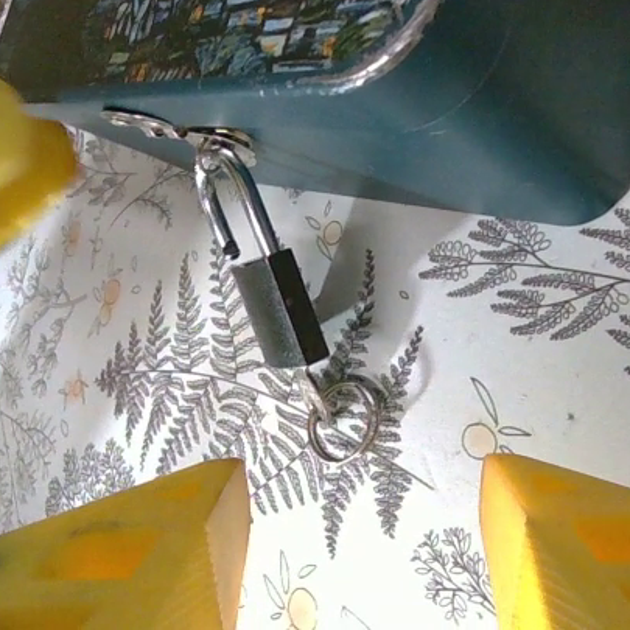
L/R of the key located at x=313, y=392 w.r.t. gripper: left
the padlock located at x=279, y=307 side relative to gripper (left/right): left
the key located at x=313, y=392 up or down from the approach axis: down
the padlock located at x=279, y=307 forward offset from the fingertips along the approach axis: 5.8 cm
